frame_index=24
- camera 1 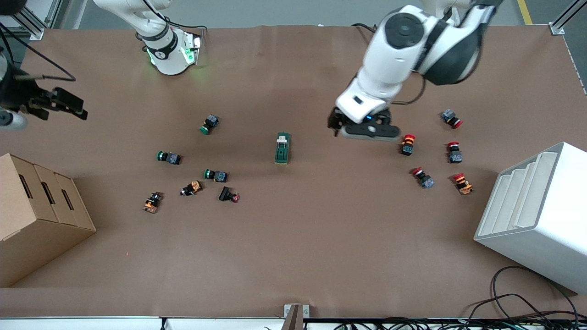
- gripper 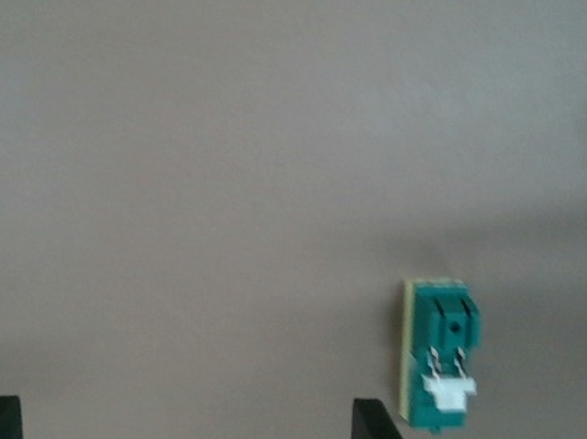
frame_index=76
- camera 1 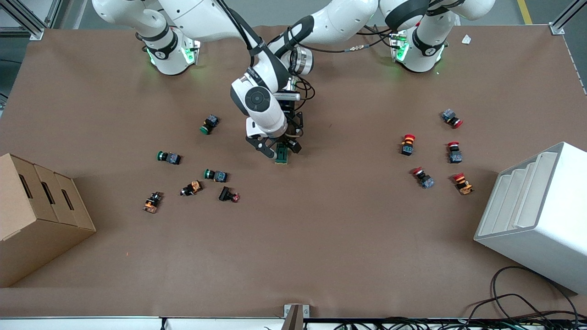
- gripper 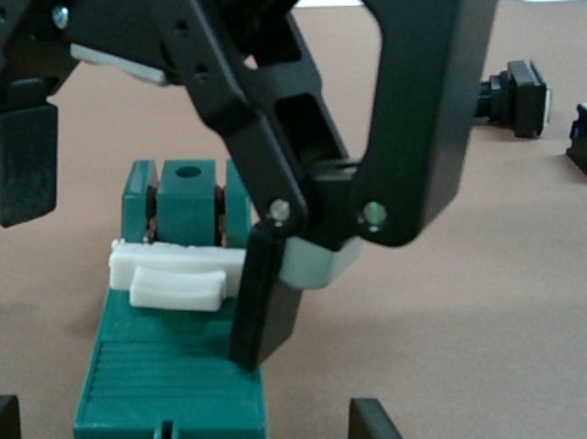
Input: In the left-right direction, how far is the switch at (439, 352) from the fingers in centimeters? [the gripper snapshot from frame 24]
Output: Right: 18.3 cm
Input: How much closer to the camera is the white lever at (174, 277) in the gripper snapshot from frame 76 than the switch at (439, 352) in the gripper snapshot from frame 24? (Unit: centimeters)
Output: 30.2 cm
